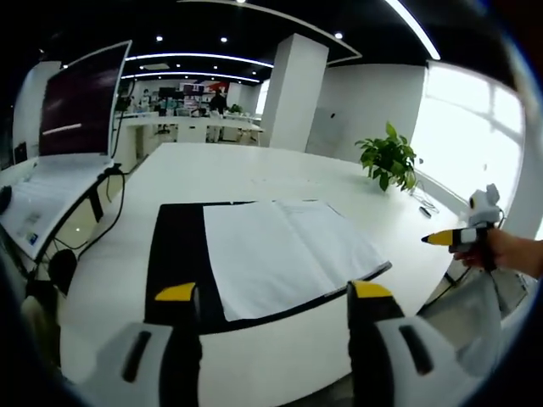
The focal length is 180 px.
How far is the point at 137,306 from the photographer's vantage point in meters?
0.16

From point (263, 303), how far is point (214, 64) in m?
7.09

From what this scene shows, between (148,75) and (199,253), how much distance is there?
7.20 m

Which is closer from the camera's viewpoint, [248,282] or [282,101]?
[248,282]

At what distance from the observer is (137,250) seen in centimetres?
24.6

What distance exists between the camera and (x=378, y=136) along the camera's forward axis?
2.35 metres

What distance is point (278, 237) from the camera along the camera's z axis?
0.36 metres

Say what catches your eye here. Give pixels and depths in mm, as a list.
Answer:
- folder [179,255]: 270 mm

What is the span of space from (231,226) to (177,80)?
7248 millimetres

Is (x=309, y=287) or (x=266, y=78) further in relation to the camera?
(x=266, y=78)

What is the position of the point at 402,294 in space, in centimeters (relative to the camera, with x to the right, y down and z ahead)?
(27.2, 19.2, 26.6)

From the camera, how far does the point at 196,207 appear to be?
407 mm

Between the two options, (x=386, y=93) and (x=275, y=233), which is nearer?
(x=275, y=233)

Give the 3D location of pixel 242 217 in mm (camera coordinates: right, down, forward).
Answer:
(-71, 32, 406)

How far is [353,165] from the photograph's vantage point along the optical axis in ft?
4.47

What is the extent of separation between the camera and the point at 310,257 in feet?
1.06

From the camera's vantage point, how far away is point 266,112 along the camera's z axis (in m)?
2.91

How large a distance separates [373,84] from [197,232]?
351.1 cm
